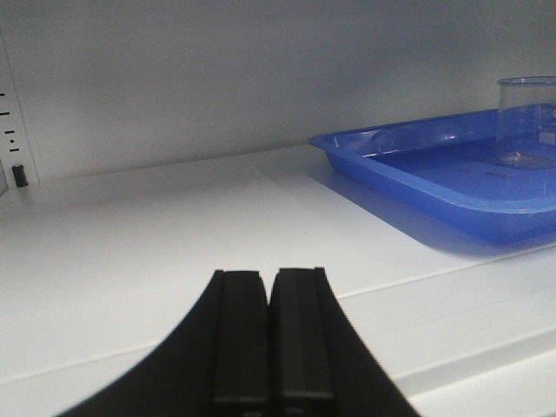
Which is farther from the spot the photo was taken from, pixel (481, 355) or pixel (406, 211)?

pixel (406, 211)

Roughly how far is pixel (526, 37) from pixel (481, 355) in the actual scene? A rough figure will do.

63cm

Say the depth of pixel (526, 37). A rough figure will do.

64cm

